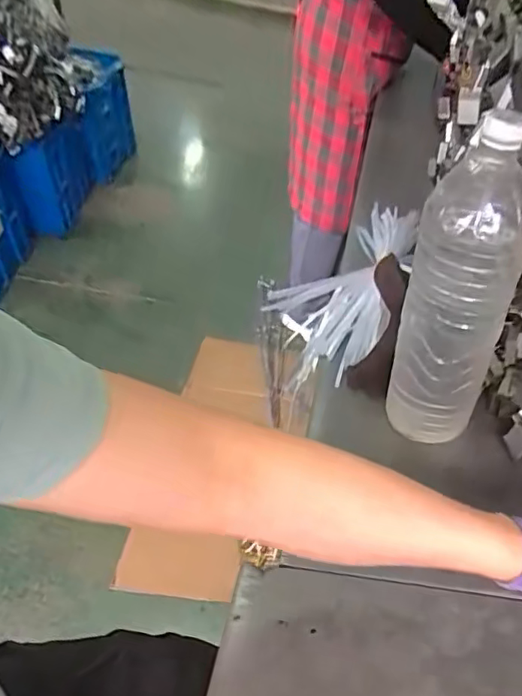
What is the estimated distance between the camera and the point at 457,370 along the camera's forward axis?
535 millimetres

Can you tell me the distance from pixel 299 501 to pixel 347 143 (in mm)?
1366

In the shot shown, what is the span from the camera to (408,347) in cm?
55.5

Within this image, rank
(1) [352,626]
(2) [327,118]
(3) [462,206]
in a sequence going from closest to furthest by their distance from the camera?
1. (1) [352,626]
2. (3) [462,206]
3. (2) [327,118]

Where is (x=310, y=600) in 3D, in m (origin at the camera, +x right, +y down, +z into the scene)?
(0.042, 0.226, 0.470)

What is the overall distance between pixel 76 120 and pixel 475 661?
2285 millimetres

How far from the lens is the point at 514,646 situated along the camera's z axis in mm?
423

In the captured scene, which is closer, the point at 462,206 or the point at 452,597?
the point at 452,597

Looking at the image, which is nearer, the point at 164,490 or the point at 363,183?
the point at 164,490

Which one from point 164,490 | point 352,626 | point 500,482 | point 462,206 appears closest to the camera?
point 164,490

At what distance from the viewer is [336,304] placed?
826 mm

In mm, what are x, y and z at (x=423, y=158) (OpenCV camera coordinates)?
(389, -423, 1410)

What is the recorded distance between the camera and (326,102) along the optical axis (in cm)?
153.0

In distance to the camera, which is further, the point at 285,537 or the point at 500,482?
the point at 500,482

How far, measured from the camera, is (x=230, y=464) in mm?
352

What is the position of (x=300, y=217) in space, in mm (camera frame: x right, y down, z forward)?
(126, -346, 1744)

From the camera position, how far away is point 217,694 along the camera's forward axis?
0.413m

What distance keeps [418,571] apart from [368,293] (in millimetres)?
428

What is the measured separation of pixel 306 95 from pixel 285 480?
1399 millimetres

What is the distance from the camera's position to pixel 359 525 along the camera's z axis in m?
0.370

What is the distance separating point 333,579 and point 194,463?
0.752ft

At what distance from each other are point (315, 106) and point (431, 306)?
3.826 ft

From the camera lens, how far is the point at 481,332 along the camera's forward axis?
501 mm
